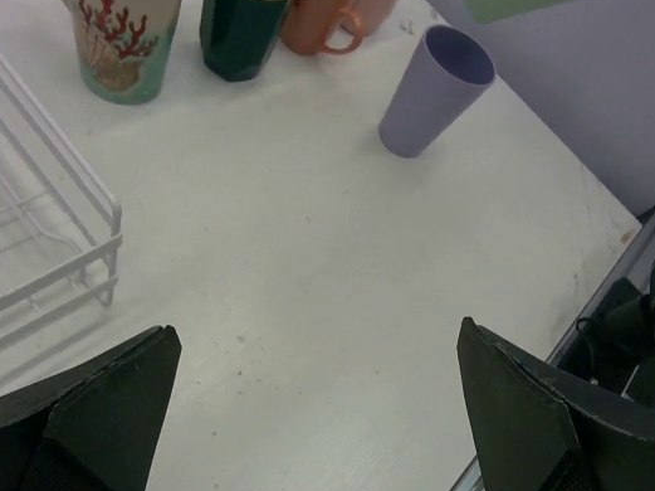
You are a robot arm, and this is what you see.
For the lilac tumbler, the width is 7.4 cm.
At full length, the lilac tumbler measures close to 14.0 cm.
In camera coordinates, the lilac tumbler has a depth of 47.3 cm.
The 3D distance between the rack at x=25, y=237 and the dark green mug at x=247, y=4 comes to 27.7 cm.
